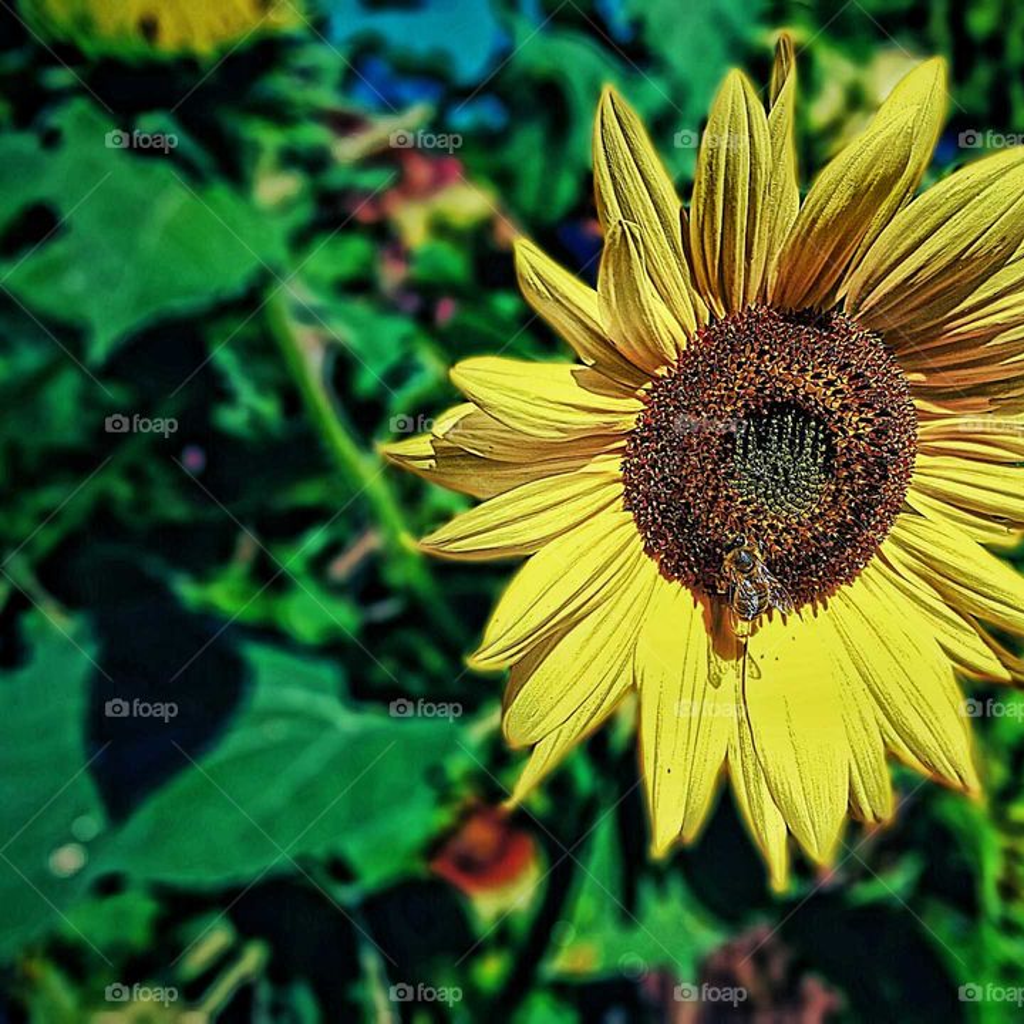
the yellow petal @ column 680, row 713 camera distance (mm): 263
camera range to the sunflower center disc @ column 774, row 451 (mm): 265
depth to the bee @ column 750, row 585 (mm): 267
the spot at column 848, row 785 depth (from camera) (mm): 265
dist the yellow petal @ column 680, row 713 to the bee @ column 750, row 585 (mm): 24
